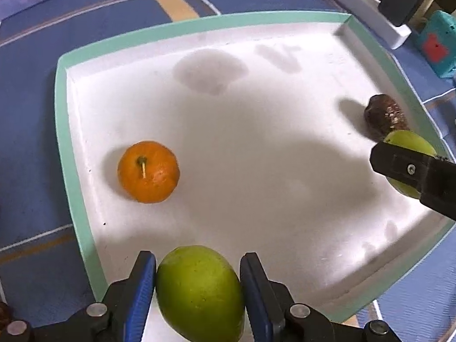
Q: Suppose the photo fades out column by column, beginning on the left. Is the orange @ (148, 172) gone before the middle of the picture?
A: yes
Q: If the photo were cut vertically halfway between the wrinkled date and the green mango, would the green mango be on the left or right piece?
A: left
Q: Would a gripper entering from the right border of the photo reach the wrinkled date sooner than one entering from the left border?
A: yes
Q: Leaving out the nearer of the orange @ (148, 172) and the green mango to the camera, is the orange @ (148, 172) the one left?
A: yes
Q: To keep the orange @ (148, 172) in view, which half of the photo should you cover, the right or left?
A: right
